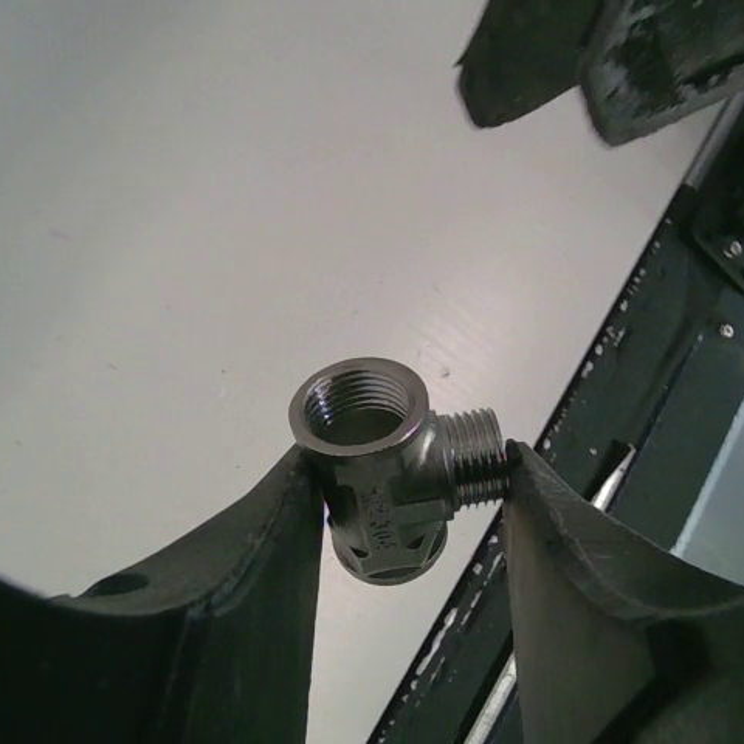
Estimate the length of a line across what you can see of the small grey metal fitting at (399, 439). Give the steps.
Actual size ≈ 4.4 cm
Opposite edges: (370, 358), (440, 553)
Size in the image = √((440 − 370)² + (553 − 358)²) = 207 px
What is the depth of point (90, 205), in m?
0.291
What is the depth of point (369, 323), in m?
0.344
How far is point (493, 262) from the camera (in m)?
0.375
